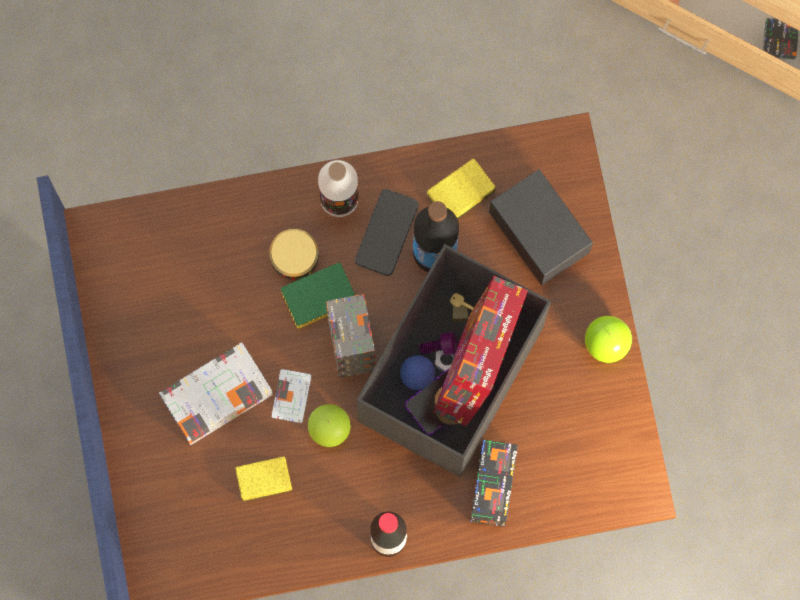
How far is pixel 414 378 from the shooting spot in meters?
4.325

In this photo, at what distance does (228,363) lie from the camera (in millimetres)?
4340

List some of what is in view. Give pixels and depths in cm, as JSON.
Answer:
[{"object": "block", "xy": [459, 313], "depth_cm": 439.1}, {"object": "bottle", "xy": [433, 233], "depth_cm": 422.0}]

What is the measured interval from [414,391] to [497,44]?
1.310 meters

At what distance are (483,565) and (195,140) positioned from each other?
1.092 metres

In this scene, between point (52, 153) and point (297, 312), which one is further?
point (52, 153)

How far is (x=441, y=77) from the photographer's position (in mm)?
5460

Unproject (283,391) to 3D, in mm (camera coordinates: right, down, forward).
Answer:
(-201, 158, 4390)

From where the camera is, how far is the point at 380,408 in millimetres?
4382

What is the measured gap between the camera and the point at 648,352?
5335 mm

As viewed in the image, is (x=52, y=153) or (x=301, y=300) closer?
(x=301, y=300)

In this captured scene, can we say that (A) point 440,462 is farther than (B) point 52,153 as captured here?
No

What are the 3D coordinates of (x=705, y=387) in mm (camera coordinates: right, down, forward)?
(638, 183, 5319)

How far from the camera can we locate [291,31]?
548.1cm

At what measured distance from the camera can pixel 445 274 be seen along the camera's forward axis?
4411 mm

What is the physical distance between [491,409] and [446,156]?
0.533 m

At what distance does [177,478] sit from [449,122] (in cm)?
136.9

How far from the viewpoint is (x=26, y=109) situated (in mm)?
5442
